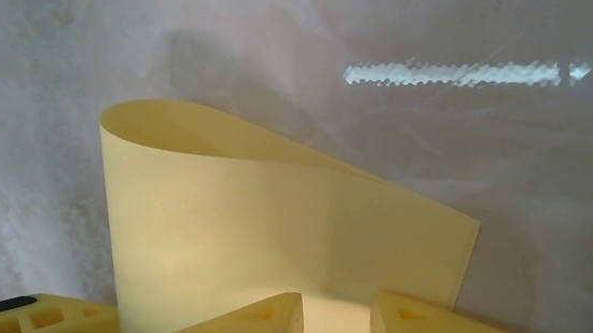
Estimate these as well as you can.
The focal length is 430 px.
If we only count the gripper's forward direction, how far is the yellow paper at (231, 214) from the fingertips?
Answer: 1.3 cm.
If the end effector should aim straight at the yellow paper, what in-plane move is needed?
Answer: 2.5 cm left / 1.7 cm up.
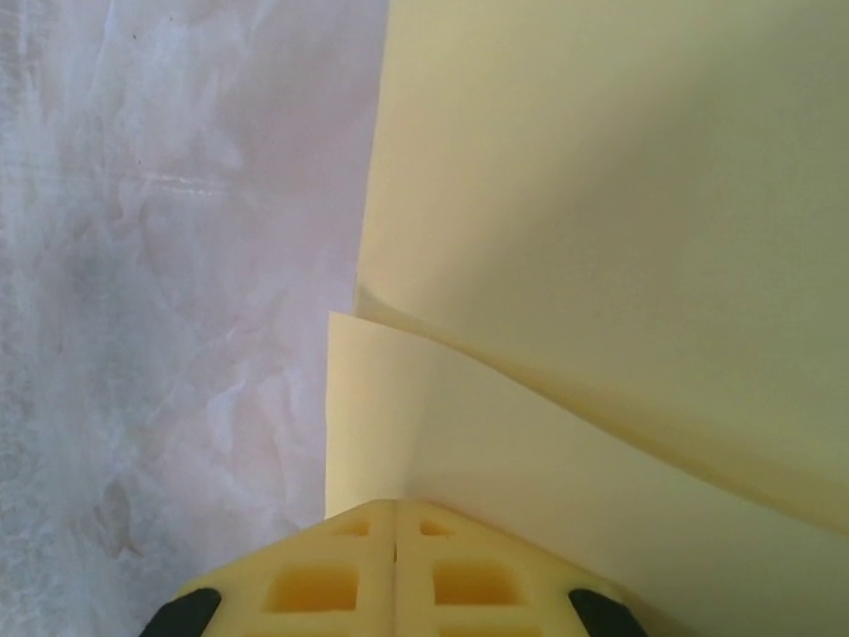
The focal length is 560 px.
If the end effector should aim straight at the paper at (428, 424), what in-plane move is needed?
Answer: 0.5 cm right / 1.8 cm up.
